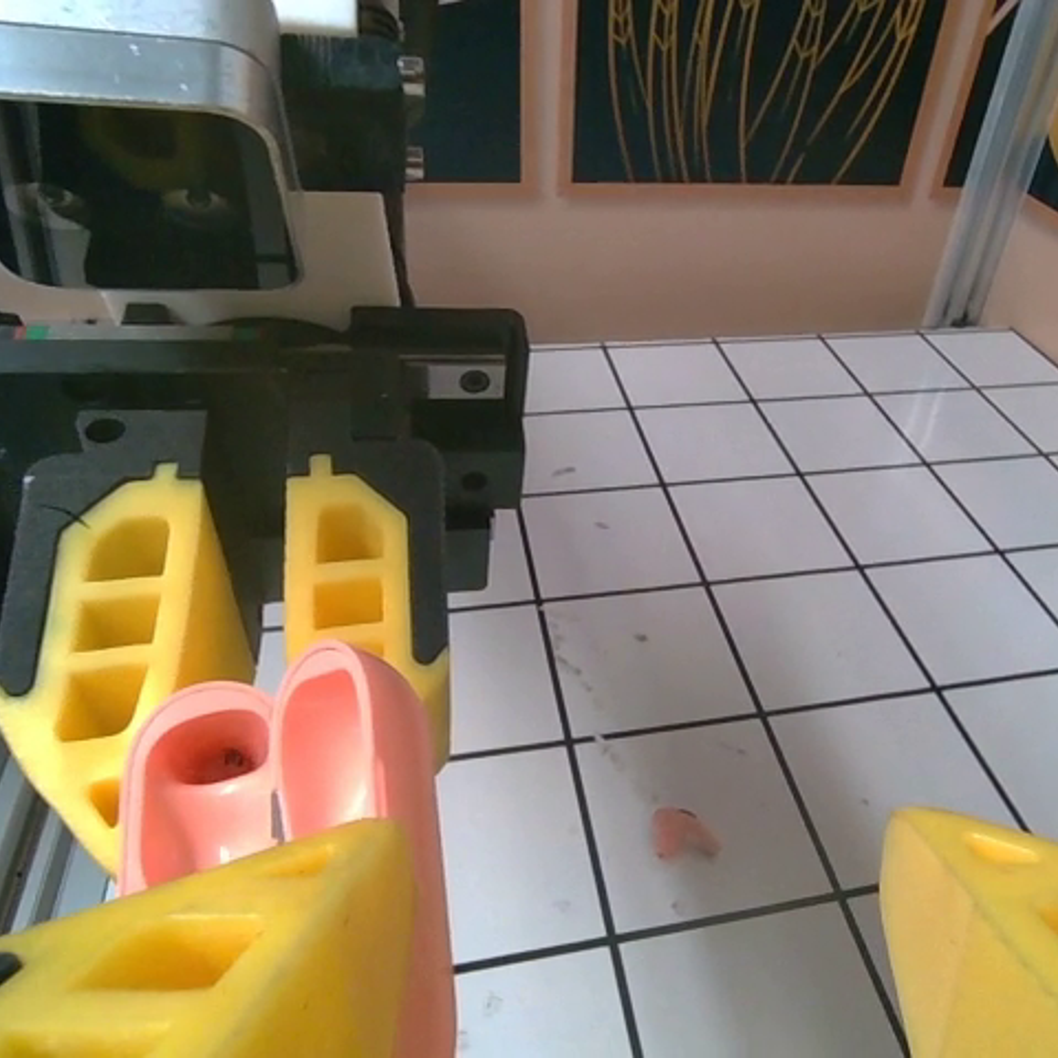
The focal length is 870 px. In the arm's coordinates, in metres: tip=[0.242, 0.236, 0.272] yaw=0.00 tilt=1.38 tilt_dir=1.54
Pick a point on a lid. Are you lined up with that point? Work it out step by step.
Lid: pixel (360, 774)
Spot straight below the gripper: below the picture
Gap right in the picture ≈ -0.033 m
Gap up in the picture ≈ 0.013 m
Picture right, in the arm's axes = (cos(yaw), sin(yaw)) = (cos(0.00), sin(0.00)) = (1.000, 0.000)
Picture up, in the arm's axes = (-sin(yaw), cos(yaw)) = (0.000, 1.000)
Move = gap right × picture right + gap up × picture up = -0.033 × (1.000, 0.000) + 0.013 × (0.000, 1.000) = (-0.033, 0.013) m
Goal = tip + move = (0.242, 0.236) + (-0.033, 0.013) = (0.209, 0.249) m
Length of the move = √((-0.033)² + 0.013²) = 0.035 m
Lined up (within 0.02 m)? 0.035 ≥ 0.02, so no
